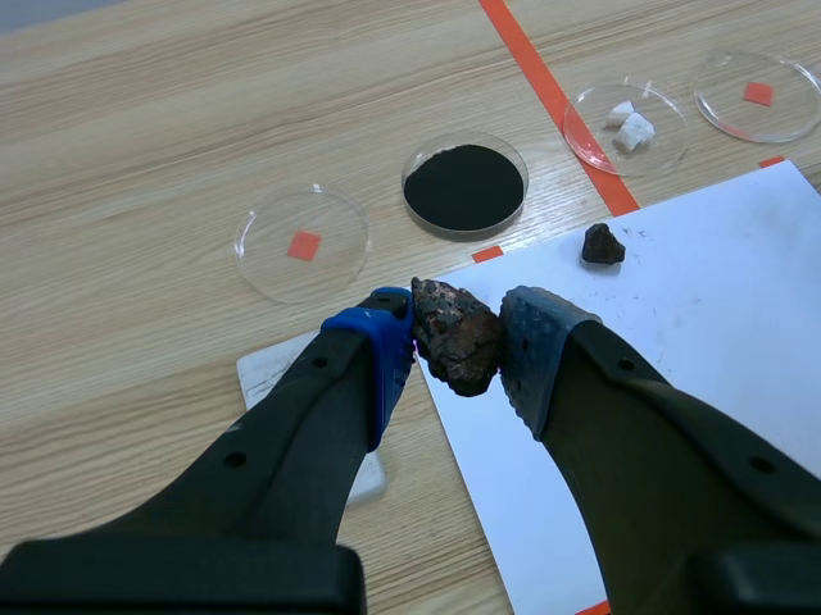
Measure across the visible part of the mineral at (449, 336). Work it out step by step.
Actual span ≈ 2.4 cm
Edge pixels: (413, 336), (503, 336)
Apparent span = 503 − 413 = 90 px
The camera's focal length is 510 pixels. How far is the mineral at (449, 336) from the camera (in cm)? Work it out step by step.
Depth = focal length × actual span / apparent span = 510 × 2.4 / 90 = 13.6 cm
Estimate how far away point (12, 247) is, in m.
0.362
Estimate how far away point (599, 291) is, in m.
0.319
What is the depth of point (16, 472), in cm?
29.2
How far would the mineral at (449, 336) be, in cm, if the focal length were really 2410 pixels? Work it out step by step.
Depth = focal length × actual span / apparent span = 2410 × 2.4 / 90 = 64.3 cm
